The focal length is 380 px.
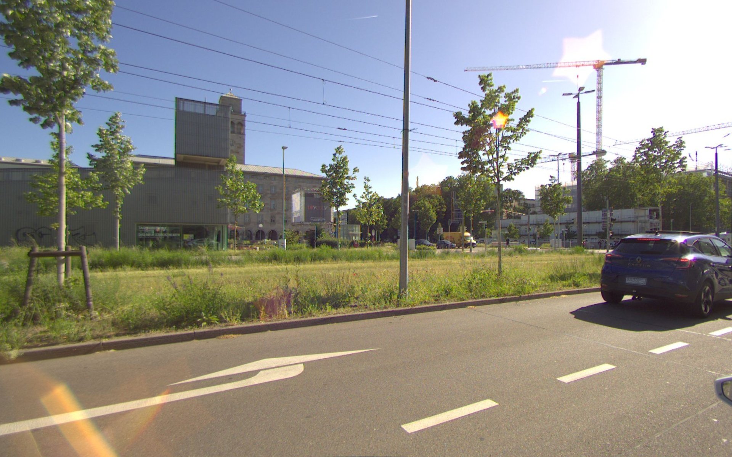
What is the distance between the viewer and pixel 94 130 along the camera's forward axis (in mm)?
14460

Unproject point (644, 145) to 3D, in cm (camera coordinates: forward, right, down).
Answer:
(1611, 1184, -354)

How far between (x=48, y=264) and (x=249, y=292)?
11.1 feet

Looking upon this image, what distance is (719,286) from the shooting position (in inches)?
302

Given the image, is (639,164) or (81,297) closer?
(81,297)

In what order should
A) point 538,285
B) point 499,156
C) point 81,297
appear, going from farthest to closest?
point 499,156
point 538,285
point 81,297

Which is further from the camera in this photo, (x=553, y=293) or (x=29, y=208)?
(x=29, y=208)

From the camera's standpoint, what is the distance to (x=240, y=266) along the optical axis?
13.2m

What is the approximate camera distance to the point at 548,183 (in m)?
31.4

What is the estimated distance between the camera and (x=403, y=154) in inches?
308

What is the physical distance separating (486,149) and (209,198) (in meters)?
29.7

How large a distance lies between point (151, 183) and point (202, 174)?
413 centimetres

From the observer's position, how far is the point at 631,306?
306 inches

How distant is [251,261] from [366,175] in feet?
79.3

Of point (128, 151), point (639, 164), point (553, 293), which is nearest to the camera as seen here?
point (553, 293)

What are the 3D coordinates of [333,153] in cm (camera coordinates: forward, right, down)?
(2001, -190, -398)

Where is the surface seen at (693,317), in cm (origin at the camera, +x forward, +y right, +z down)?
(681, 589, 151)

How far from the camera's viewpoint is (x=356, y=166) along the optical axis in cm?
2035

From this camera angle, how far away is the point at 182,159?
3671 cm

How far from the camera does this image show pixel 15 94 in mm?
5430

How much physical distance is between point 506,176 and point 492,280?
3.11 m

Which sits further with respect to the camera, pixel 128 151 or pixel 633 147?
pixel 633 147

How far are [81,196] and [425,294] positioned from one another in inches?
1108
